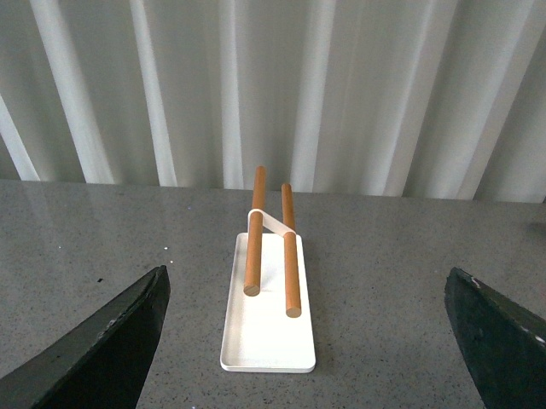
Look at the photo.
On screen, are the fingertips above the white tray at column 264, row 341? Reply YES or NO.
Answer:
YES.
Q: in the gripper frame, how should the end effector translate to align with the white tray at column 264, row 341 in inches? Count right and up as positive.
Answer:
-0.7, -10.6
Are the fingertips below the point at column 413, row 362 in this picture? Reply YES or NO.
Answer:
NO.
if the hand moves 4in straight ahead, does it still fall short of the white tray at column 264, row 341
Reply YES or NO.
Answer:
YES.
